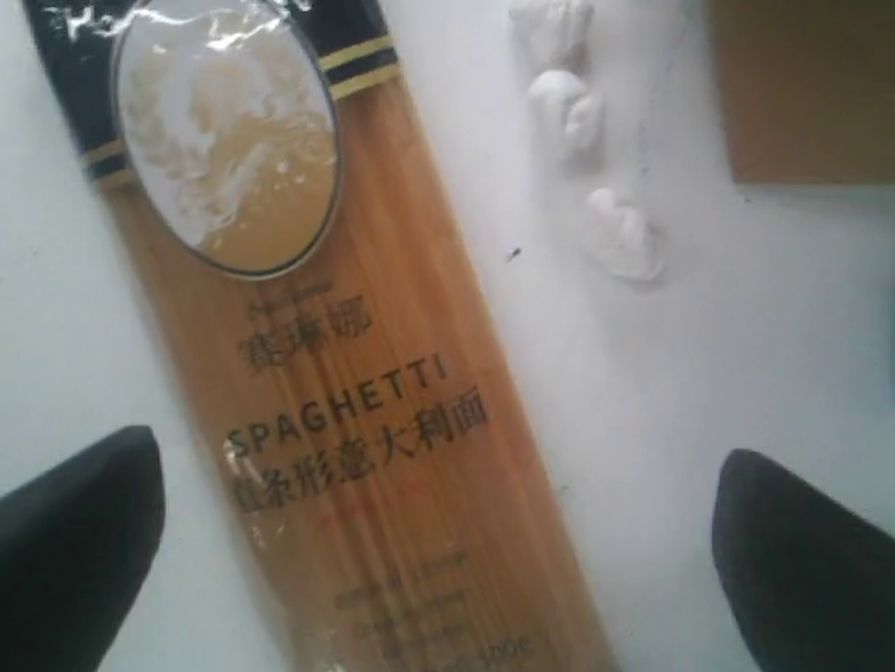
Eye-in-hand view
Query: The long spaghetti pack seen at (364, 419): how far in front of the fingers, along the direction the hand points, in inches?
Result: 2.1 in
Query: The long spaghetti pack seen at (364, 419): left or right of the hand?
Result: left
